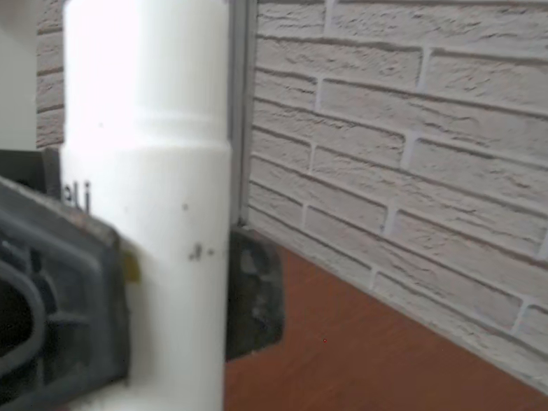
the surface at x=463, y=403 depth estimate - 55 centimetres
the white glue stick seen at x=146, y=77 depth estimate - 6 centimetres
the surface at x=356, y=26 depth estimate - 70 centimetres
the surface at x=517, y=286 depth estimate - 62 centimetres
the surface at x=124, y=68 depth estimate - 6 centimetres
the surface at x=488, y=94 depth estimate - 60 centimetres
